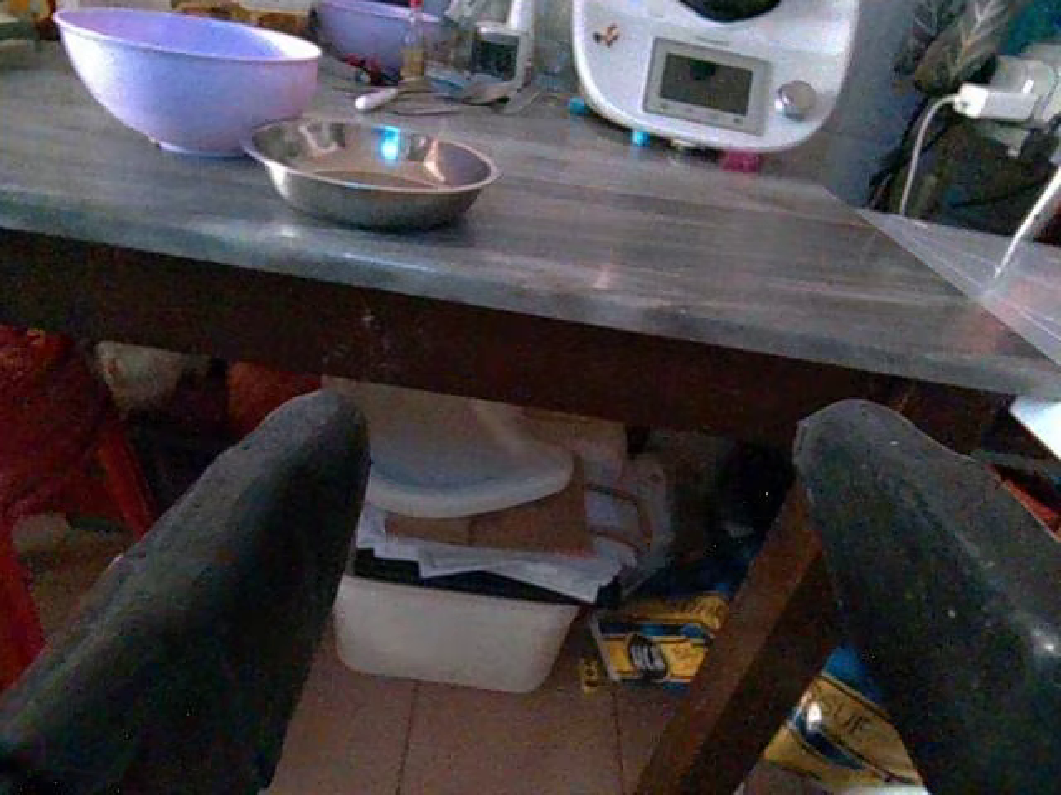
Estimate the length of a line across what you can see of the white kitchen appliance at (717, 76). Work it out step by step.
True size ≈ 26.7 cm
Opposite edges: (579, 76), (842, 76)
Size in pixels = 842 − 579 = 263 px
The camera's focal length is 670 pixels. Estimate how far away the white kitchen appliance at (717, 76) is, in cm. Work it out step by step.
Depth = focal length × true size / size in pixels = 670 × 26.7 / 263 = 68.0 cm
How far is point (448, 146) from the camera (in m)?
0.43
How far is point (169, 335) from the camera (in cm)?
37.9
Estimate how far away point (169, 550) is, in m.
0.06
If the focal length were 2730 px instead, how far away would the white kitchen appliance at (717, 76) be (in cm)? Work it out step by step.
Depth = focal length × true size / size in pixels = 2730 × 26.7 / 263 = 277.2 cm
